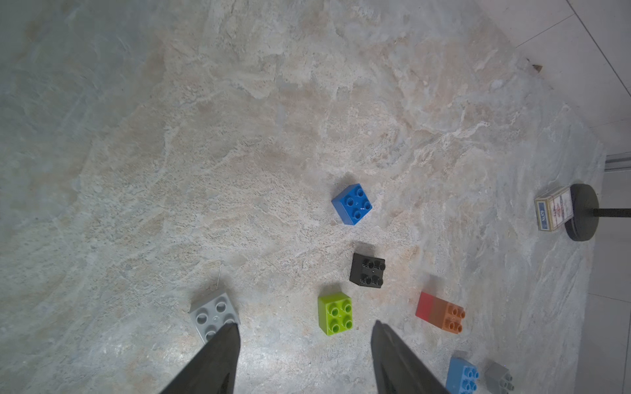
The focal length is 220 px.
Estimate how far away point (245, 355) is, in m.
0.209
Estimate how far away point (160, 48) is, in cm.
18.3
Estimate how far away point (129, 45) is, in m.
0.176
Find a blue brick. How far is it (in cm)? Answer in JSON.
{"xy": [351, 203], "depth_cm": 23.2}
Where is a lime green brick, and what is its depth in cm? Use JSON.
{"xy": [336, 304], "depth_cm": 22.6}
